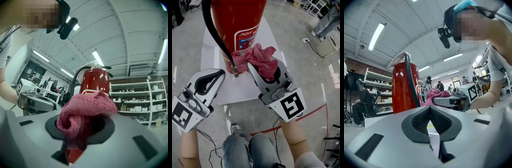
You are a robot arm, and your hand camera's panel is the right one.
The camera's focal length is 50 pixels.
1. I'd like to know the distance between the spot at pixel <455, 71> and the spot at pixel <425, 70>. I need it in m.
3.107 metres
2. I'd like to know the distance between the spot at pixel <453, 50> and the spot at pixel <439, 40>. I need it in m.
1.153 metres
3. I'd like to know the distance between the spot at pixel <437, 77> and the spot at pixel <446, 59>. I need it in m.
2.985 metres
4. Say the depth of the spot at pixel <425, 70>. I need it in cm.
424.7 centimetres
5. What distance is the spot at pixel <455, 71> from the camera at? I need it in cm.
460.6 centimetres
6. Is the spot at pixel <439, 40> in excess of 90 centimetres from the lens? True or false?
true
